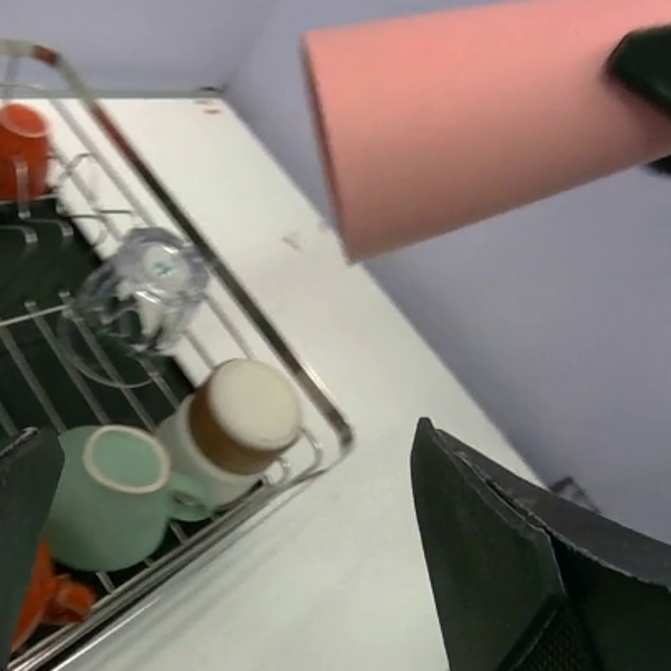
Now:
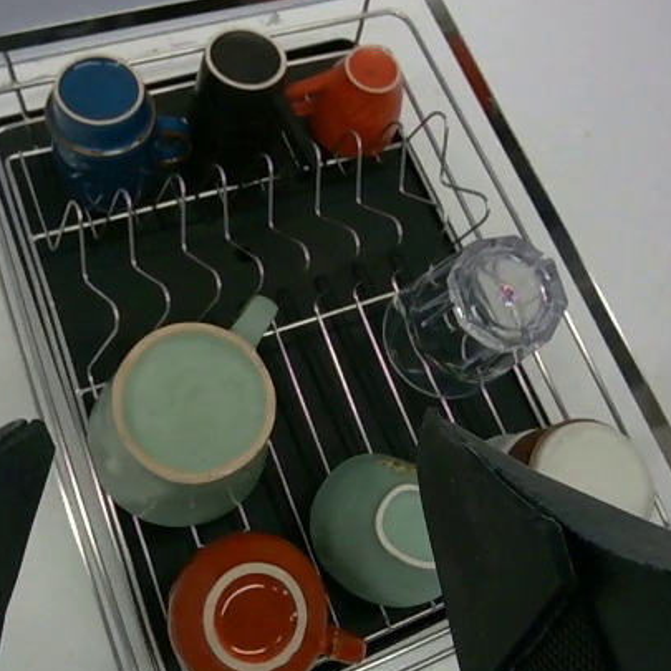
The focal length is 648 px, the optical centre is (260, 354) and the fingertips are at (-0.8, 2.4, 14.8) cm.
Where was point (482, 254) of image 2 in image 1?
[136, 242]
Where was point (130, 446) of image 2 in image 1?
out of view
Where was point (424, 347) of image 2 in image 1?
[100, 338]
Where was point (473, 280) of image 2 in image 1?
[132, 257]
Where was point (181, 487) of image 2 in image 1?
out of view
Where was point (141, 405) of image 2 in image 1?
out of view
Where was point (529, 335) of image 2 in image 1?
[183, 300]
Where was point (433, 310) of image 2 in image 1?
[102, 293]
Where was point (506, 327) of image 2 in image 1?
[164, 293]
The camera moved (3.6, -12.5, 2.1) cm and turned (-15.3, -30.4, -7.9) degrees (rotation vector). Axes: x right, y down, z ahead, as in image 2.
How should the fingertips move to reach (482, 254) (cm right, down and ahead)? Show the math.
Same point in image 1: (136, 242)
Lens distortion: small
Corrected for the turn = (136, 242) rotated by (15.3, 30.4, 7.9) degrees = (530, 43)
Shift in y = 43 - 254 = -211 px
Pixels from centre = 43 - 354 = -311 px
Depth = (focal length · move down - pixels from centre · move ahead) / shift = (648 · (-12.5) - (-311) · 2.1) / (-211) = (-8100 - (-653.1)) / (-211) = -7446.9 / (-211) = 35.3 cm
Right of the camera = (x - centre x) · depth / focal length = (482 - 260) · 35.3 / 648 = 12.1 cm
Down from the camera = (y - centre y) · depth / focal length = (254 - 354) · 35.3 / 648 = -5.4 cm
From the fingertips = (right, down, depth) - fingertips = (12.1, -5.4, 35.3) - (-0.8, 2.4, 14.8) = (12.9, -7.8, 20.5) cm
Between the fingers? no
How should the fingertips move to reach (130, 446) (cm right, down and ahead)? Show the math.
Same point in image 1: out of view, so can't triangulate
Depth ≈ 27.5 cm
Right of the camera = (x - centre x) · depth / focal length = (130 - 260) · 27.5 / 648 = -5.5 cm
Down from the camera = (y - centre y) · depth / focal length = (446 - 354) · 27.5 / 648 = 3.9 cm
From the fingertips = (right, down, depth) - fingertips = (-5.5, 3.9, 27.5) - (-0.8, 2.4, 14.8) = (-4.7, 1.5, 12.7) cm
Between the fingers? no
